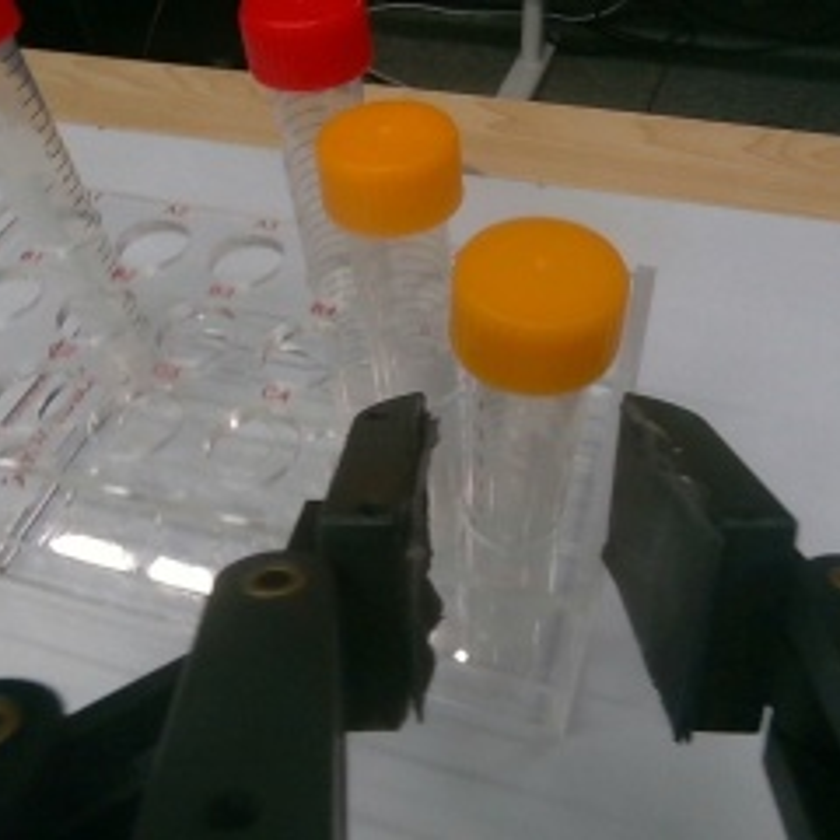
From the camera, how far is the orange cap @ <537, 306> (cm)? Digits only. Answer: 8.6
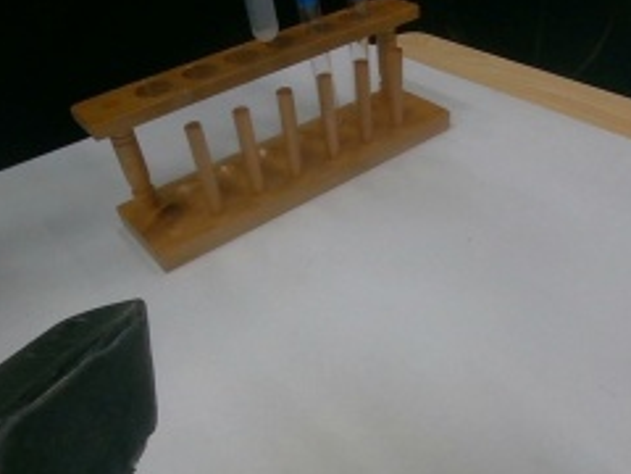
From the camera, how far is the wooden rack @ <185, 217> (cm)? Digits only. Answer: 35.6
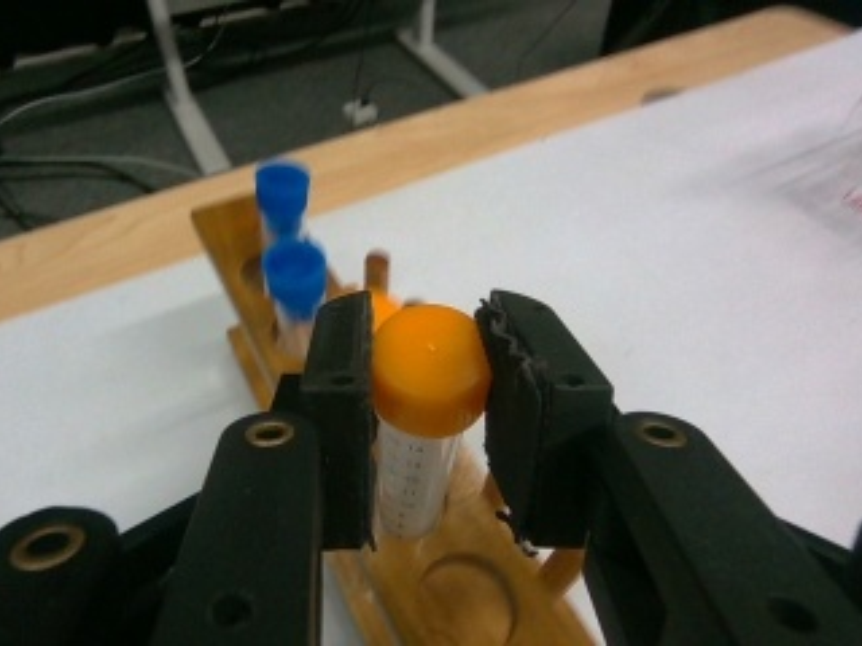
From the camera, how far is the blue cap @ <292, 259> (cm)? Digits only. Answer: 15.3
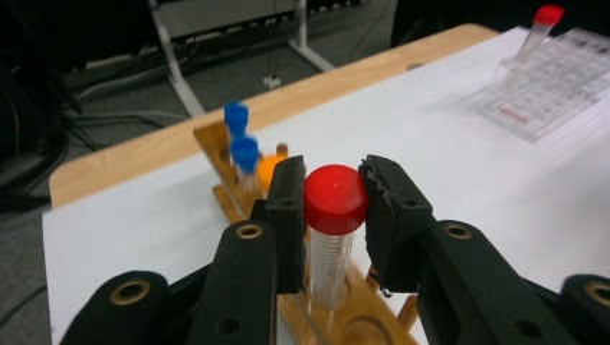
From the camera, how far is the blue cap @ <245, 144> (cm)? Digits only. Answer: 18.4
